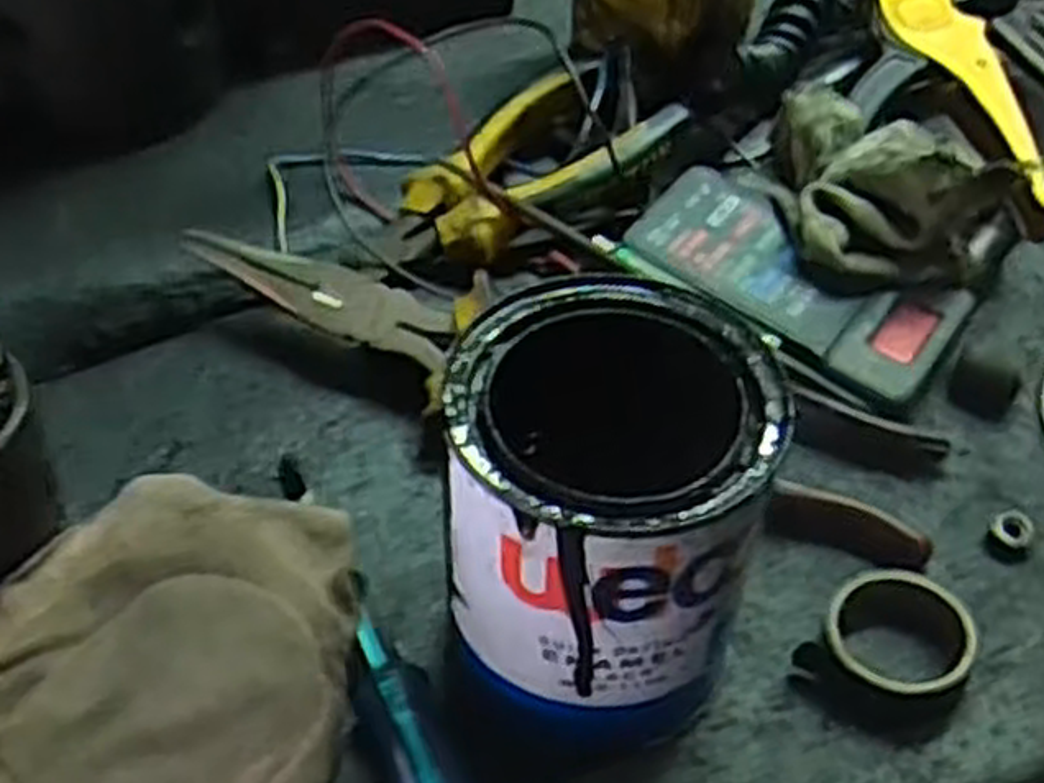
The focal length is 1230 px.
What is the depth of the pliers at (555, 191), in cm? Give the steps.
Opposite edges: (402, 257), (688, 112)
Actual span across the view ≈ 11.9 cm
Span in pixels = √((688 - 402)² + (257 - 112)²) = 321 px
Distance = focal length × actual span / span in pixels = 1230 × 11.9 / 321 = 45.6 cm
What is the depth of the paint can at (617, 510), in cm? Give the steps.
Opposite edges: (617, 277), (617, 746)
Actual span across the view ≈ 12.5 cm
Span in pixels = 746 - 277 = 469 px
Distance = focal length × actual span / span in pixels = 1230 × 12.5 / 469 = 32.8 cm
